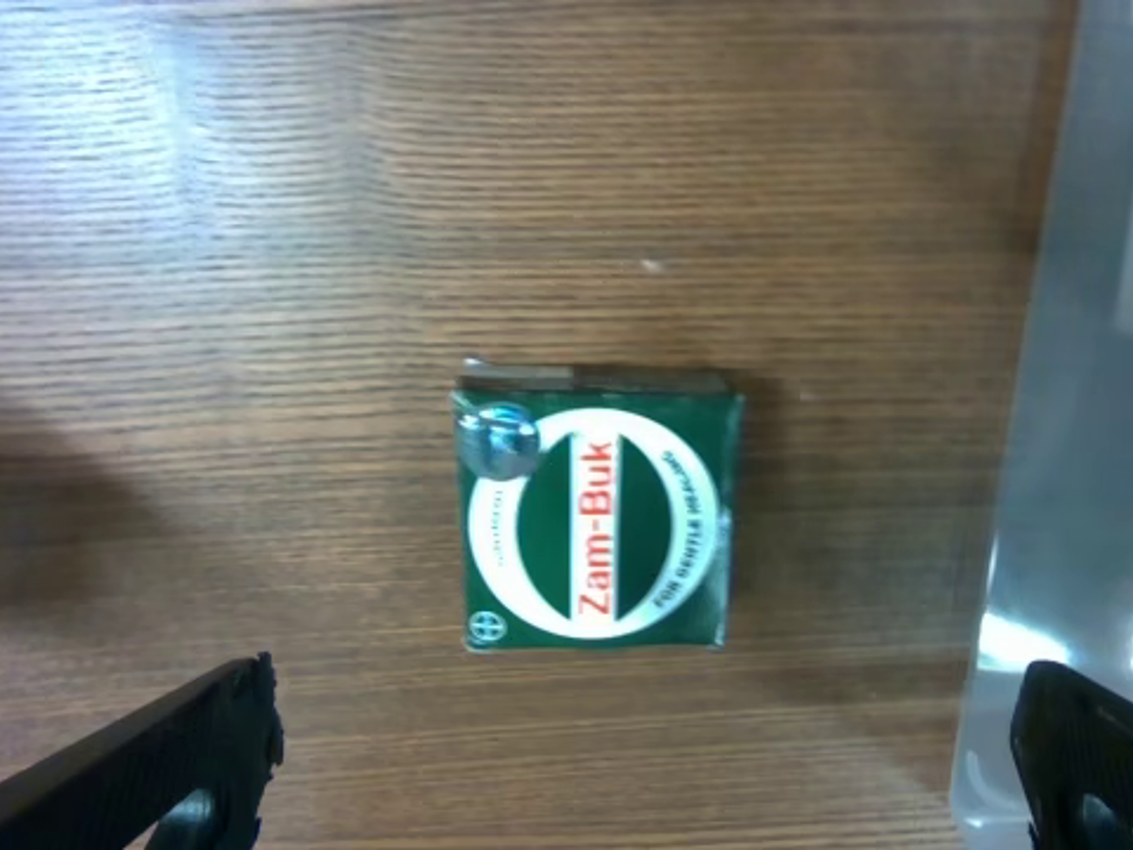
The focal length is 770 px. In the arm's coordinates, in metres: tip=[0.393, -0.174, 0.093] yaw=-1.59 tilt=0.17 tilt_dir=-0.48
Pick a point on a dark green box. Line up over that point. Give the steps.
Dark green box: pixel (593, 518)
Spot straight below the gripper: (622, 473)
Offset right in the image ≈ -0.006 m
Offset up in the image ≈ -0.010 m
Image right, in the arm's axes = (cos(yaw), sin(yaw)) = (cos(-1.59), sin(-1.59)) = (-0.019, -1.000)
Image up, in the arm's axes = (-sin(yaw), cos(yaw)) = (1.000, -0.019)
Move = offset right · image right + offset up · image up = -0.006 · (-0.019, -1.000) + (-0.010) · (1.000, -0.019) = (-0.010, 0.006) m
Goal = tip + move = (0.393, -0.174) + (-0.010, 0.006) = (0.383, -0.168) m
Distance to move = √((-0.010)² + 0.006²) = 0.012 m
Already lined up (within 0.02 m)? 0.012 < 0.02, so yes
